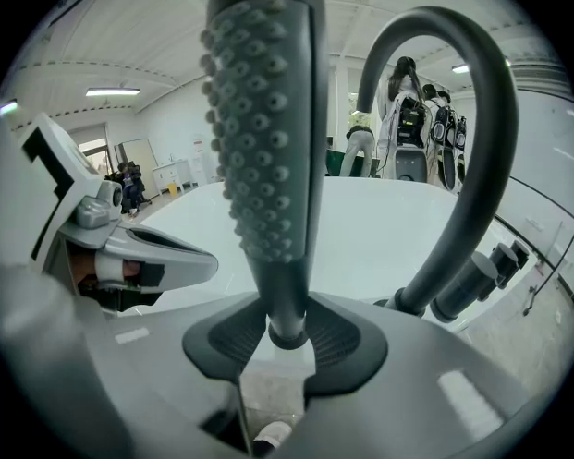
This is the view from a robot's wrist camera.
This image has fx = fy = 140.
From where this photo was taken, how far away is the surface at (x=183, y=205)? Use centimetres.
about 51.7 cm

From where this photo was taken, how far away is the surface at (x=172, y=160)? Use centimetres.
about 284.3 cm

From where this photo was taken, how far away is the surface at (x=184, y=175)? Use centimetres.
about 290.3 cm

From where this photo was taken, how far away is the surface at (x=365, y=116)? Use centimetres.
about 238.7 cm

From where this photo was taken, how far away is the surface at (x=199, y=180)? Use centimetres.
about 294.3 cm

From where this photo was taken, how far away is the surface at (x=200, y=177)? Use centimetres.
about 289.1 cm

